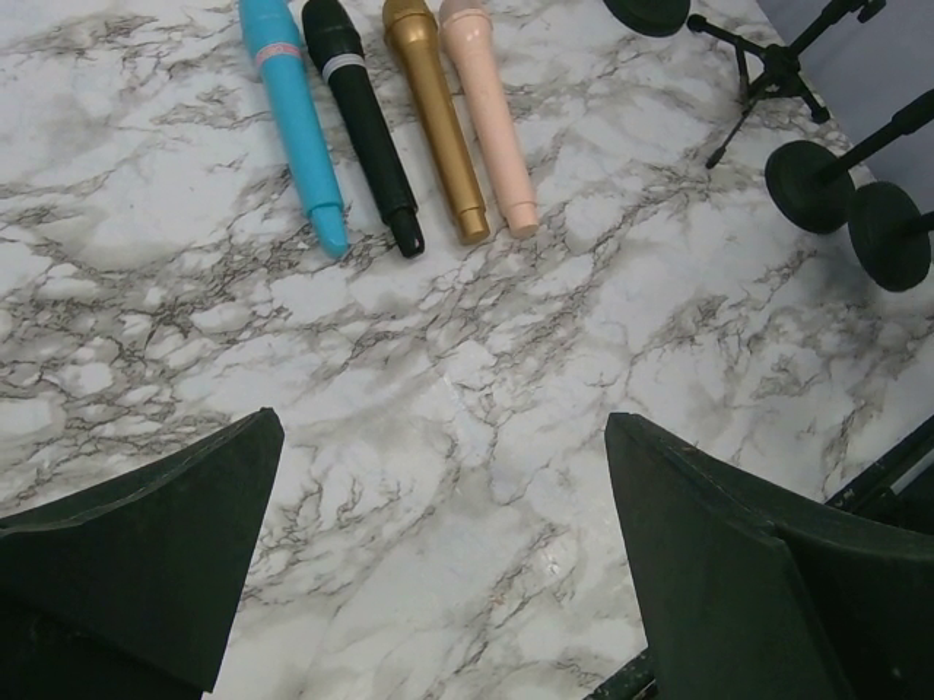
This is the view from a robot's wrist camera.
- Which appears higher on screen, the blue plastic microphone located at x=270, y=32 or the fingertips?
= The blue plastic microphone located at x=270, y=32.
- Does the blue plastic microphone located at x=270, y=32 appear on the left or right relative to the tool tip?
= left
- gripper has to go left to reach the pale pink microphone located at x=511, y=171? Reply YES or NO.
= NO.
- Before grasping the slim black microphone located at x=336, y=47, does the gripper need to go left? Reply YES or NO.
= YES.
